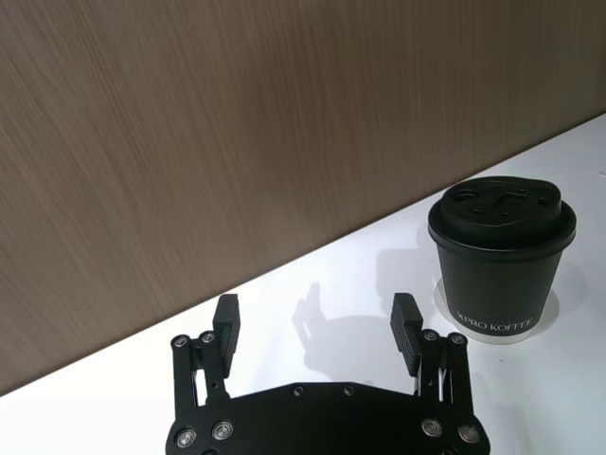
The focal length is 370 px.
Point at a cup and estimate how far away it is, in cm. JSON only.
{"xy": [499, 271], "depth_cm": 22.7}
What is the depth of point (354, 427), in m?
0.114
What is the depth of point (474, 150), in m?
0.501
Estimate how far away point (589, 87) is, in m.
0.561
